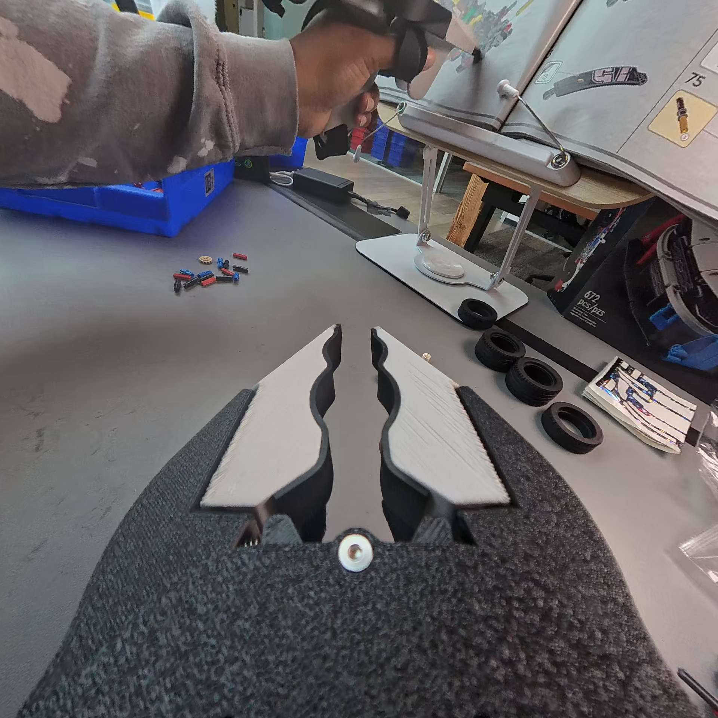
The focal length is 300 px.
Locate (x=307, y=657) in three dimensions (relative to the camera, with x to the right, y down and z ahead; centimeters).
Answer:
(-0.7, 4.0, 4.1)

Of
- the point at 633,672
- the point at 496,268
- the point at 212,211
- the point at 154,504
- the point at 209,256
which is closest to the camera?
the point at 633,672

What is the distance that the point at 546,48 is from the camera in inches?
10.07

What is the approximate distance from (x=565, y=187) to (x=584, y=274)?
0.176m

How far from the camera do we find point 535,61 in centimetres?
25.9

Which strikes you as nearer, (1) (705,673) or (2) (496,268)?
(1) (705,673)

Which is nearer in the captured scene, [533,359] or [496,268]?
[533,359]

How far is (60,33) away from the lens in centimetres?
18.2

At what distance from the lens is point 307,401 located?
90 mm

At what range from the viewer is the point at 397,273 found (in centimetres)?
39.9

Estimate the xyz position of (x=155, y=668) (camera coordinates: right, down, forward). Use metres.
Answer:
(-0.027, 0.041, 0.040)

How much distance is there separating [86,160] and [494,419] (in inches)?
12.40

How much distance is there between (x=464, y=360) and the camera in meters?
0.299

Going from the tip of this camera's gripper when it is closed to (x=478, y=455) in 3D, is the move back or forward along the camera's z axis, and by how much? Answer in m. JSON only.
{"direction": "back", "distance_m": 0.079}

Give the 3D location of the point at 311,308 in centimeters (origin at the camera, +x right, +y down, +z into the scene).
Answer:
(-4.9, -5.2, 31.0)

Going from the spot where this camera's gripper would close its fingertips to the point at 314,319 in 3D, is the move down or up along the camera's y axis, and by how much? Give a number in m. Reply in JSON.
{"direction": "up", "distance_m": 0.024}

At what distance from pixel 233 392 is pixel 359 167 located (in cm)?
455.8

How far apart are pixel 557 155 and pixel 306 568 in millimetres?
333

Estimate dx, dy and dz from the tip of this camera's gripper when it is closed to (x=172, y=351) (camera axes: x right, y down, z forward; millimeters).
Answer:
(-144, 9, 79)

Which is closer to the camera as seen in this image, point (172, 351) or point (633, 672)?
point (633, 672)

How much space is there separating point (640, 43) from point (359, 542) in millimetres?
367

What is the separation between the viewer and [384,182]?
3.643 metres

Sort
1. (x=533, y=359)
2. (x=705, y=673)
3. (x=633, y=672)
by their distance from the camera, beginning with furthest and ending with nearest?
(x=533, y=359) > (x=705, y=673) > (x=633, y=672)

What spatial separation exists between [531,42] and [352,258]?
0.259 metres

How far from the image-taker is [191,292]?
0.290 meters

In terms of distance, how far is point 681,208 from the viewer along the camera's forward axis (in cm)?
22.2

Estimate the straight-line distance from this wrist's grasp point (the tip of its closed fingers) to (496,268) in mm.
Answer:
432
